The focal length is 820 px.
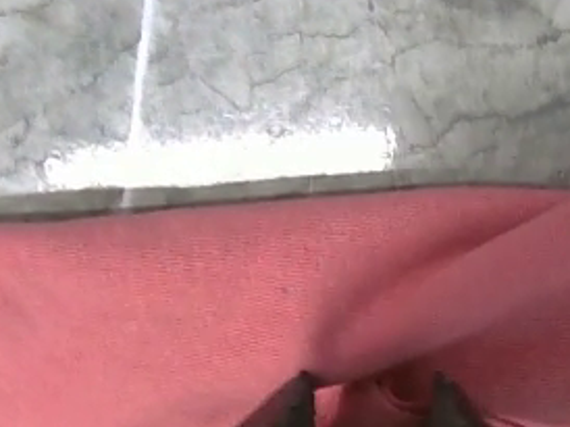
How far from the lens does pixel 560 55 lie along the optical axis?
0.419 feet

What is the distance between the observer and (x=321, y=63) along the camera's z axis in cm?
14.1

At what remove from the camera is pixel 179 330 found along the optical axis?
0.156 metres

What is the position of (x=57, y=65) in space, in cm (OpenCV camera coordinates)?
(-4.1, -2.6, 15.8)

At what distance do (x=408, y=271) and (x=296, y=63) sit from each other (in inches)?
1.58

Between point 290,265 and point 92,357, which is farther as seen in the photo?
point 92,357

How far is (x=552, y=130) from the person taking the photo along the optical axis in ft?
0.435

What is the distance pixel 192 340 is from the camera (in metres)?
0.156

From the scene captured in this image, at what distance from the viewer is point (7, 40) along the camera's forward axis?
0.522 ft

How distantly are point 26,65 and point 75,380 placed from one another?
0.205 feet

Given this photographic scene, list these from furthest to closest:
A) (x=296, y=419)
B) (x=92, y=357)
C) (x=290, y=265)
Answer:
(x=92, y=357), (x=290, y=265), (x=296, y=419)

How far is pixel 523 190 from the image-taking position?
136 mm

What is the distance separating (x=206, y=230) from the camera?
153mm

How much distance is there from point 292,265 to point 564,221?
0.156 ft

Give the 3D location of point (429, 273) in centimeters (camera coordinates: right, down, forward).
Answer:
(2.5, 1.0, 13.7)

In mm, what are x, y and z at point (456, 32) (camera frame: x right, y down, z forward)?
(28, -29, 132)

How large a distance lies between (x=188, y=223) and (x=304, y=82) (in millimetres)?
34

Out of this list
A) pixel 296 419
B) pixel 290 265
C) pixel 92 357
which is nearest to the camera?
pixel 296 419

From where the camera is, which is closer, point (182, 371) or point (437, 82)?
point (437, 82)

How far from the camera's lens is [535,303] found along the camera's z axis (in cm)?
12.9

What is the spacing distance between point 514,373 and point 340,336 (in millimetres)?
31

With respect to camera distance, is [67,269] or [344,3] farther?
[67,269]

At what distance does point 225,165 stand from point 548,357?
0.222 ft
